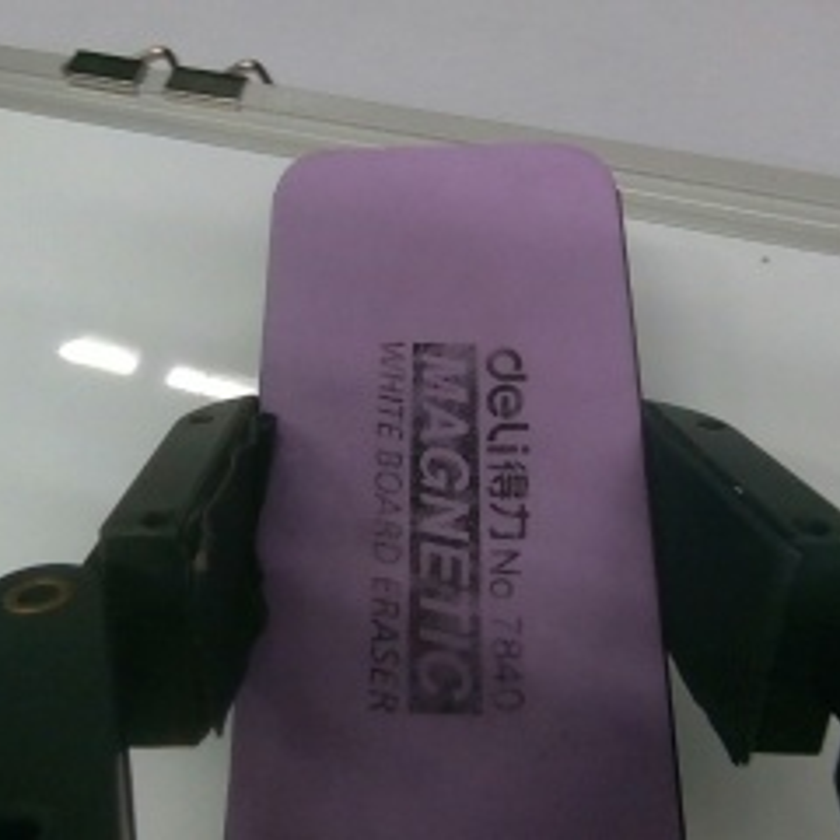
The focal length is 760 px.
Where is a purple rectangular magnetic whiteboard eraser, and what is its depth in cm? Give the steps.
Location: (456, 691)
Edges: (267, 493), (642, 493)
Span in the image = 642 - 267 = 375 px
Actual span ≈ 4.1 cm
Depth = focal length * actual span / span in the image = 760 * 4.1 / 375 = 8.3 cm
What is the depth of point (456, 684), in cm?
7.7
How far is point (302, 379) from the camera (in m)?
0.089
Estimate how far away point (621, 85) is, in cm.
17.6
